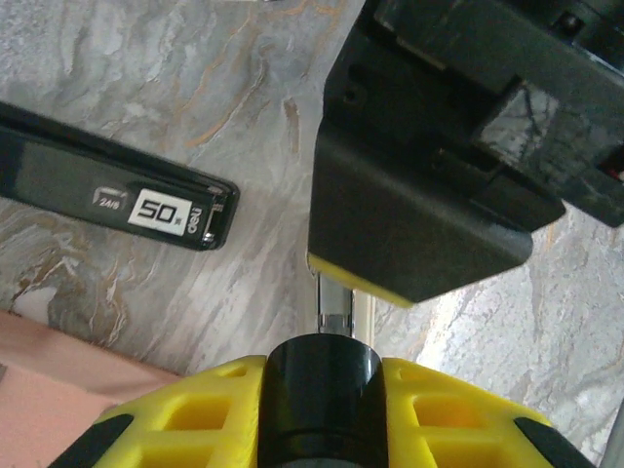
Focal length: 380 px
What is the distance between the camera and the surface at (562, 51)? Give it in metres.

Around 0.051 m

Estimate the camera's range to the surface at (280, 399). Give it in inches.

Around 3.0 in

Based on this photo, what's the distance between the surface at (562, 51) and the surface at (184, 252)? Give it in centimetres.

Around 16.3 cm

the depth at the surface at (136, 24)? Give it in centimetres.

Around 16.8 cm

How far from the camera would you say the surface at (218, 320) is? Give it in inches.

Around 7.2 in

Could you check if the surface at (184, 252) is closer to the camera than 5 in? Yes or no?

No

